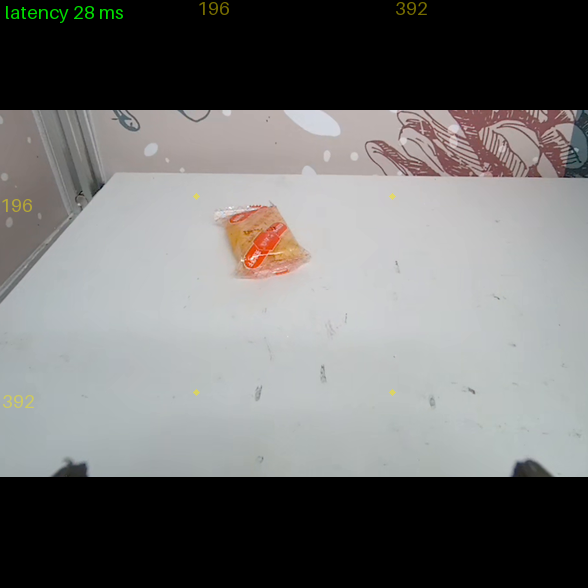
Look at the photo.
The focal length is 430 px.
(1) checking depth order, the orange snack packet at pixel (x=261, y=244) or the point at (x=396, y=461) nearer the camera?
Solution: The point at (x=396, y=461).
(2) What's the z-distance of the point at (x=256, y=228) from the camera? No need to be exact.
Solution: 35 cm.
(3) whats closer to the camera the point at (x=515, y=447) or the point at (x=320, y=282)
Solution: The point at (x=515, y=447).
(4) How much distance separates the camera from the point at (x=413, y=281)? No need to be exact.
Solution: 33 cm.
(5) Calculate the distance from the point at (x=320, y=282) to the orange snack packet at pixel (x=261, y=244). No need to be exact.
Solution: 5 cm.
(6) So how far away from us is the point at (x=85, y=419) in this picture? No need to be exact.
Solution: 25 cm.
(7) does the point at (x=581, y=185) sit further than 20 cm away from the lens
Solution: Yes.
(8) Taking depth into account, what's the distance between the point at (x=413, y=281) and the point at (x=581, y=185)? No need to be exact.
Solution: 24 cm.
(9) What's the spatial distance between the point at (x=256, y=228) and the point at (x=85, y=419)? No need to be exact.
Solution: 17 cm.
